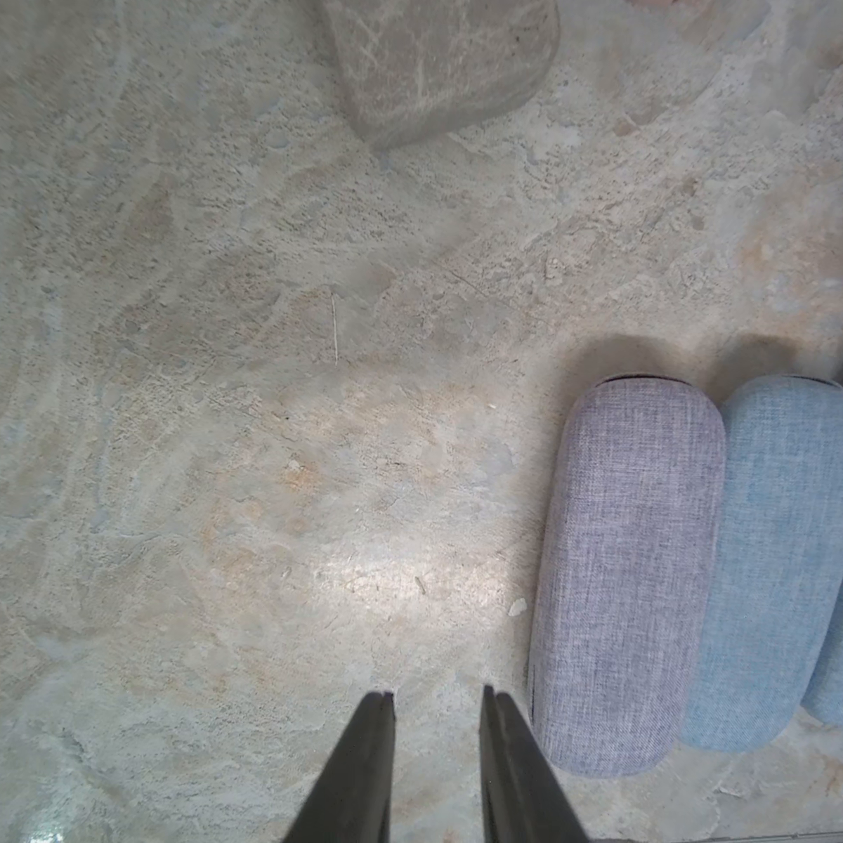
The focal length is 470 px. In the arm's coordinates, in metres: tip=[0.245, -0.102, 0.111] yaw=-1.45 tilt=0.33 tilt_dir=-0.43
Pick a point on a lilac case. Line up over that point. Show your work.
Lilac case: pixel (624, 584)
Where the gripper would land: (397, 524)
Gap right in the picture: about 0.083 m
Gap up in the picture: about -0.016 m
Picture right, in the arm's axes = (cos(yaw), sin(yaw)) = (cos(-1.45), sin(-1.45)) = (0.121, -0.993)
Picture up, in the arm's axes = (-sin(yaw), cos(yaw)) = (0.993, 0.121)
Move = gap right * picture right + gap up * picture up = 0.083 * (0.121, -0.993) + (-0.016) * (0.993, 0.121) = (-0.006, -0.084) m
Goal = tip + move = (0.245, -0.102) + (-0.006, -0.084) = (0.239, -0.186) m
Length of the move = sqrt((-0.006)^2 + (-0.084)^2) = 0.084 m
Lined up already (within 0.02 m)? 0.084 >= 0.02, so no
